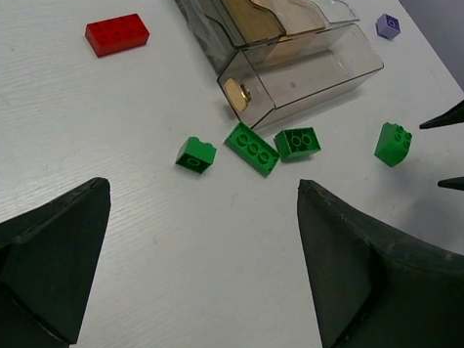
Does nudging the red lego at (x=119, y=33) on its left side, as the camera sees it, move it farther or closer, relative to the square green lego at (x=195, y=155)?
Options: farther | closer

closer

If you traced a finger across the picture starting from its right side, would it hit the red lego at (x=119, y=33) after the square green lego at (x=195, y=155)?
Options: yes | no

yes

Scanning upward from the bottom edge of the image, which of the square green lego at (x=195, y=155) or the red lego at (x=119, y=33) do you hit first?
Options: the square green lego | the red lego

the square green lego

